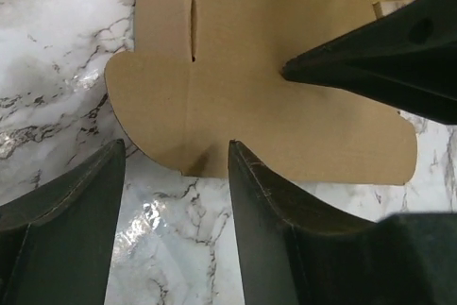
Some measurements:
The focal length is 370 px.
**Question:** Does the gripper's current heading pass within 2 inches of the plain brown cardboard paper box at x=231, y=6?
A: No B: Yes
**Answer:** B

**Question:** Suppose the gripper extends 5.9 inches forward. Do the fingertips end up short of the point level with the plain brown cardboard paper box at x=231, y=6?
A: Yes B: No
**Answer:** B

